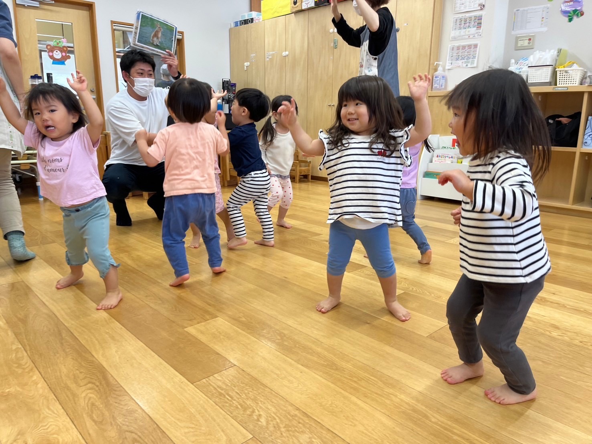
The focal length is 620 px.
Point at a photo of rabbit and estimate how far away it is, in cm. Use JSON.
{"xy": [154, 34], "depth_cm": 335.3}
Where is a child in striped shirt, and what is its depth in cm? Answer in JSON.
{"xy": [498, 228], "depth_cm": 170.6}
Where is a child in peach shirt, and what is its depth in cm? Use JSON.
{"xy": [187, 174], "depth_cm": 245.4}
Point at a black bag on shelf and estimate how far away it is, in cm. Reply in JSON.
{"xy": [564, 130], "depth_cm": 385.6}
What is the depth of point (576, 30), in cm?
390.2
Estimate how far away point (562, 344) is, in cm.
209.0
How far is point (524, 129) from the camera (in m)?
1.70
